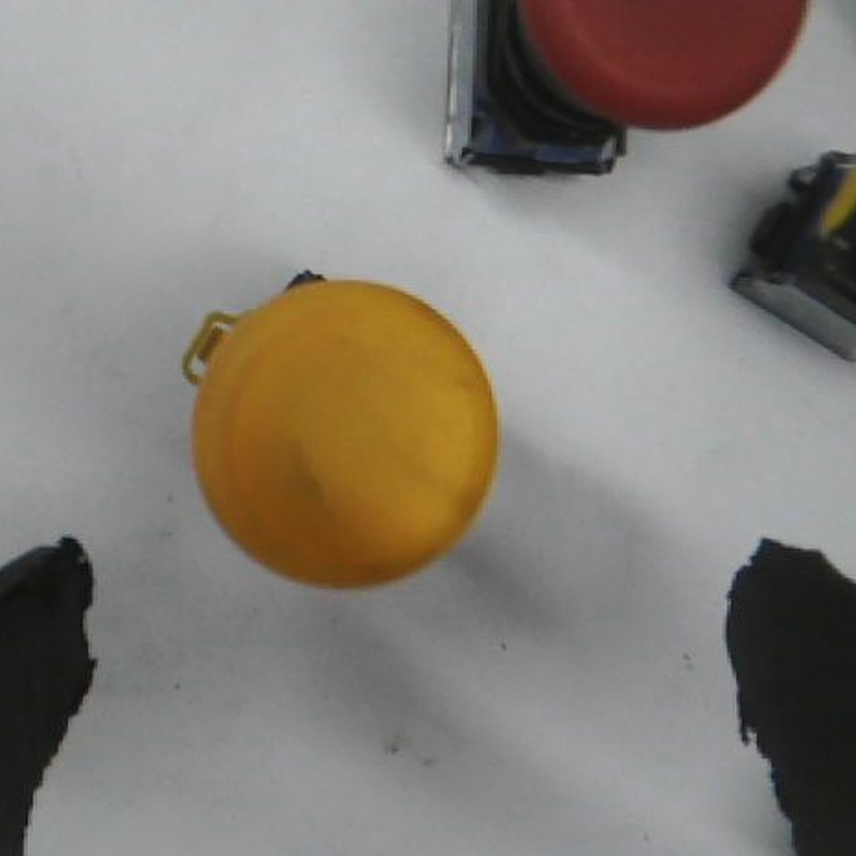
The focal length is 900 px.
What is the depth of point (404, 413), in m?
0.112
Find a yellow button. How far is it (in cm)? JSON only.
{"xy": [347, 428], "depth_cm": 11.1}
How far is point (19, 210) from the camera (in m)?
0.174
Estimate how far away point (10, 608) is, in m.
0.092
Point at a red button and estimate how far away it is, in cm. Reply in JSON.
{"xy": [645, 63], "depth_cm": 11.4}
